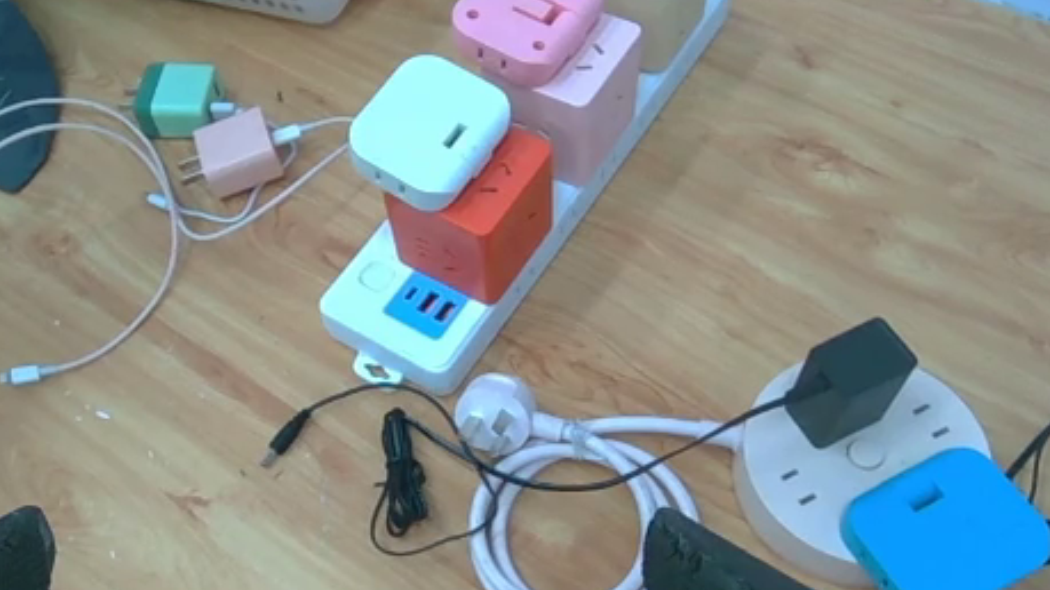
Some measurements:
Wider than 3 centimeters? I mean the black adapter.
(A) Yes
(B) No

A

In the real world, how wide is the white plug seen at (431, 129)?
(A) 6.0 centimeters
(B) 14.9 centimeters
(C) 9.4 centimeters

A

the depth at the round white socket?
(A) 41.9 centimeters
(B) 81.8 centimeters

A

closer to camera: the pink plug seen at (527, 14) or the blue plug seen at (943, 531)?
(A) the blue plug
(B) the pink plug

A

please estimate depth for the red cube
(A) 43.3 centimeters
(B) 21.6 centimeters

A

